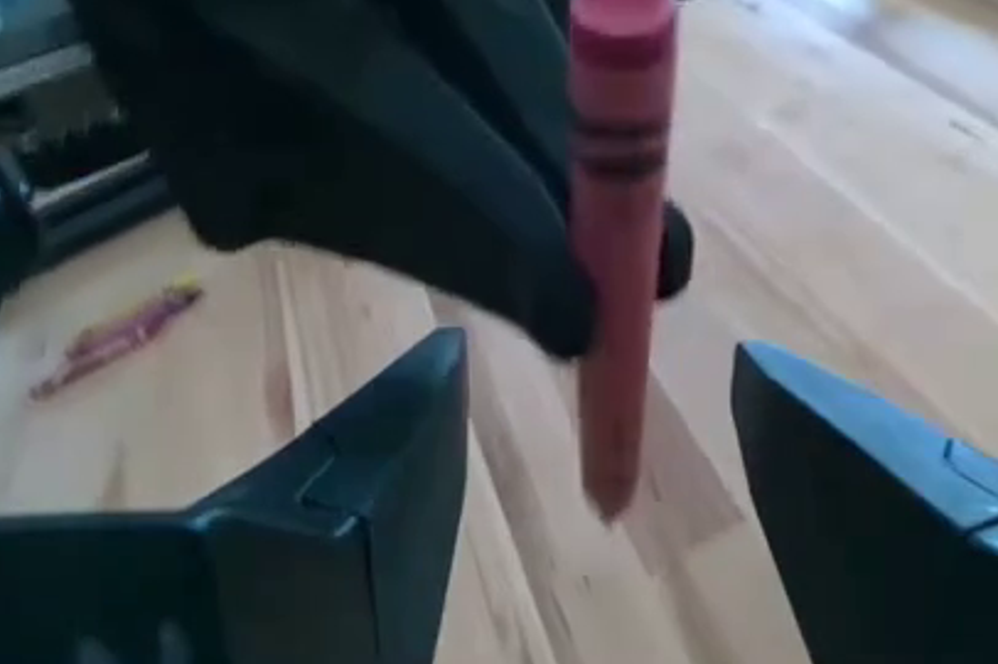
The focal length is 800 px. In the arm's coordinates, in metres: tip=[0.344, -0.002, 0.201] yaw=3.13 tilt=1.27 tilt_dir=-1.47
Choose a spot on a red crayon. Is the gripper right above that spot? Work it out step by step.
Red crayon: pixel (620, 158)
Spot straight below the gripper: (623, 366)
Gap right in the picture ≈ 0.011 m
Gap up in the picture ≈ -0.016 m (measured in the arm's xy plane; from this camera angle, the point appears above the landing spot)
Picture right, in the arm's axes = (cos(yaw), sin(yaw)) = (cos(3.13), sin(3.13)) = (-1.000, 0.012)
Picture up, in the arm's axes = (-sin(yaw), cos(yaw)) = (-0.012, -1.000)
Move = gap right × picture right + gap up × picture up = 0.011 × (-1.000, 0.012) + (-0.016) × (-0.012, -1.000) = (-0.011, 0.016) m
New position = tip + move = (0.344, -0.002) + (-0.011, 0.016) = (0.333, 0.014) m
Distance to move = √((-0.011)² + 0.016²) = 0.019 m
Lined up (within 0.02 m)? 0.019 < 0.02, so yes
